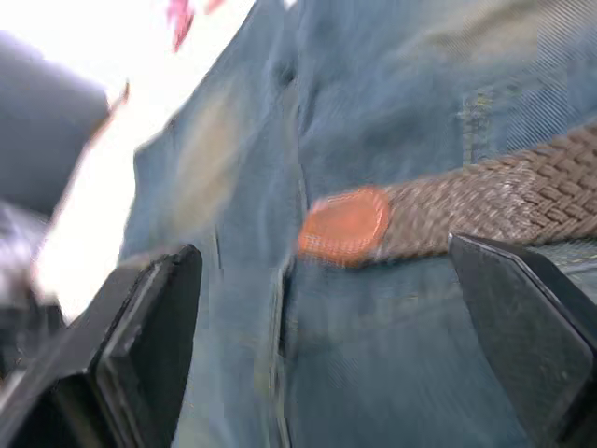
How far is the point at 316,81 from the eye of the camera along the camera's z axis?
21.5 cm

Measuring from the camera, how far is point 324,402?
0.136 metres

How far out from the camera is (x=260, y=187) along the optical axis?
22.7 cm

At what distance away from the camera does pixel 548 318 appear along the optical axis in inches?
2.54

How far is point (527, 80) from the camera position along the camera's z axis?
134mm

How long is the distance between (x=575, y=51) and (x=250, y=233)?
16.8 cm

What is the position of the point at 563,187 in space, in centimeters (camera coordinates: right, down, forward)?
(7.6, -0.9, 10.1)

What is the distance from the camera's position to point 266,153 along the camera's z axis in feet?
0.768

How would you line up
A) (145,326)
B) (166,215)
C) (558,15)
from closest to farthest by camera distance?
(145,326) → (558,15) → (166,215)

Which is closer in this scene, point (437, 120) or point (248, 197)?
point (437, 120)

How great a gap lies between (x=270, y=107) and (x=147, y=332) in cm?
21.1

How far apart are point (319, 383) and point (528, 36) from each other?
0.157 meters

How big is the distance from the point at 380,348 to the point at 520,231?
0.194 feet

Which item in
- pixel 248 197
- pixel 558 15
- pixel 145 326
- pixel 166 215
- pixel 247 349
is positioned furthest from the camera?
pixel 166 215

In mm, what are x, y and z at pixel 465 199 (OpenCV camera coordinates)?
(57, -7, 121)

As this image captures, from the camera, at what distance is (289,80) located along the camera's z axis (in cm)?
24.2

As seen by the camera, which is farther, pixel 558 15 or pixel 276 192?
pixel 276 192

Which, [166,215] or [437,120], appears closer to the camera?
[437,120]

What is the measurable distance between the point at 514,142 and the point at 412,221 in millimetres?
46

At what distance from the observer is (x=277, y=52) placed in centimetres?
27.0

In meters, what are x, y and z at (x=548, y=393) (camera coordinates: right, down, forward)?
(0.046, 0.031, 0.064)

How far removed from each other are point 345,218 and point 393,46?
9.9 cm

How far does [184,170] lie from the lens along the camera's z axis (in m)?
0.323
